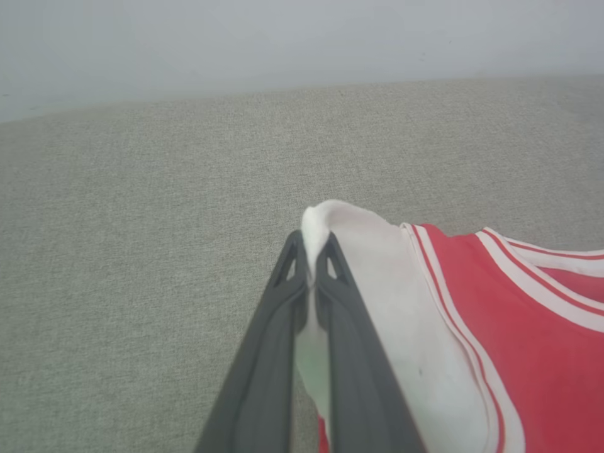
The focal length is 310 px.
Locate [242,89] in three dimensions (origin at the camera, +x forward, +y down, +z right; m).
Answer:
(0.476, -0.214, -0.093)

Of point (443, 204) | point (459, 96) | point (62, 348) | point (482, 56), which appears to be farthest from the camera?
point (482, 56)

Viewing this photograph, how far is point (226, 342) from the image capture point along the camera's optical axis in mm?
193

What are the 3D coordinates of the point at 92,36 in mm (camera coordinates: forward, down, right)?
(388, -242, -267)

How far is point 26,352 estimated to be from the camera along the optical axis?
0.633 ft

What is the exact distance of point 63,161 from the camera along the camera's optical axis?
28.0 cm

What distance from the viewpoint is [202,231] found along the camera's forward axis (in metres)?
0.234

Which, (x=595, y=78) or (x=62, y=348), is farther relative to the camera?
(x=595, y=78)

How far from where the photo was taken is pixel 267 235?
0.755 feet

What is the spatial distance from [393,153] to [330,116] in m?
0.077

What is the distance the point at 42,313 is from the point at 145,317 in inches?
2.71

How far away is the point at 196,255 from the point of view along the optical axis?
223 mm

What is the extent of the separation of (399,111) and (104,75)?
0.407m

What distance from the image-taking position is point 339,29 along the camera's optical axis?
16.45 inches

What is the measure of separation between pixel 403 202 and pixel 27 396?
0.275 meters

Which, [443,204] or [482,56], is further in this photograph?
[482,56]

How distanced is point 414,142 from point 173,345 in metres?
0.254

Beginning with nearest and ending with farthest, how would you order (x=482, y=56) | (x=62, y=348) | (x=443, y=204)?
1. (x=62, y=348)
2. (x=443, y=204)
3. (x=482, y=56)

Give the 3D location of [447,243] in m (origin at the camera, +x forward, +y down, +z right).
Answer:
(0.216, 0.013, 0.105)

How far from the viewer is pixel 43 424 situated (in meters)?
0.173

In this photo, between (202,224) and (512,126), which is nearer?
(202,224)

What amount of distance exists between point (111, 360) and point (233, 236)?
10.5 centimetres

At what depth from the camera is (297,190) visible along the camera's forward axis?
252mm
